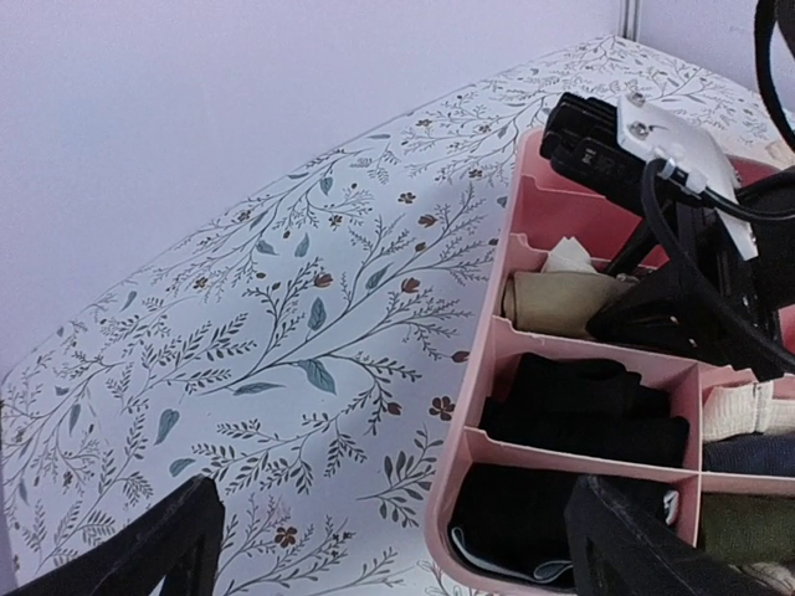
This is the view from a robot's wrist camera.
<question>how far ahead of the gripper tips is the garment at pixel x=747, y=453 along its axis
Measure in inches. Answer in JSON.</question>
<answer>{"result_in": 1.8}</answer>
